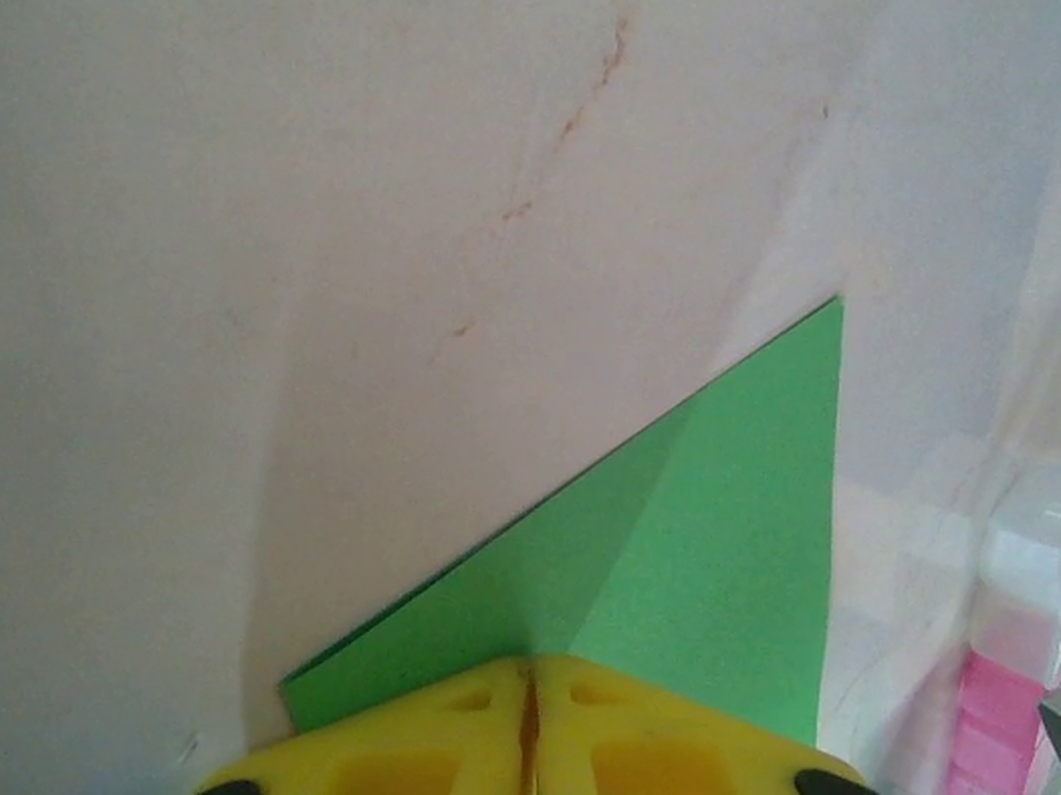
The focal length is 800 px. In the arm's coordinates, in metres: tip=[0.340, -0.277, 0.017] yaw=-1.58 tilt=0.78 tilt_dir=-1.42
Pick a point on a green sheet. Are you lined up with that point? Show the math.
Green sheet: pixel (713, 521)
Going straight down, the gripper lands at: (523, 692)
Gap right in the picture ≈ 0.037 m
Gap up in the picture ≈ 0.009 m
Picture right, in the arm's axes = (cos(yaw), sin(yaw)) = (cos(-1.58), sin(-1.58)) = (-0.009, -1.000)
Picture up, in the arm's axes = (-sin(yaw), cos(yaw)) = (1.000, -0.009)
Move = gap right × picture right + gap up × picture up = 0.037 × (-0.009, -1.000) + 0.009 × (1.000, -0.009) = (0.009, -0.037) m
New position = tip + move = (0.340, -0.277) + (0.009, -0.037) = (0.349, -0.314) m
Distance to move = √(0.009² + (-0.037)²) = 0.038 m
Lined up (within 0.02 m)? 0.038 ≥ 0.02, so no
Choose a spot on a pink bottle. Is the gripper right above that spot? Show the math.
Pink bottle: pixel (1005, 693)
Going straight down, the gripper lands at: (523, 692)
Gap right in the picture ≈ 0.195 m
Gap up in the picture ≈ -0.107 m
Picture right, in the arm's axes = (cos(yaw), sin(yaw)) = (cos(-1.58), sin(-1.58)) = (-0.009, -1.000)
Picture up, in the arm's axes = (-sin(yaw), cos(yaw)) = (1.000, -0.009)
Move = gap right × picture right + gap up × picture up = 0.195 × (-0.009, -1.000) + (-0.107) × (1.000, -0.009) = (-0.109, -0.194) m
New position = tip + move = (0.340, -0.277) + (-0.109, -0.194) = (0.231, -0.471) m
Distance to move = √((-0.109)² + (-0.194)²) = 0.223 m
Lined up (within 0.02 m)? 0.223 ≥ 0.02, so no
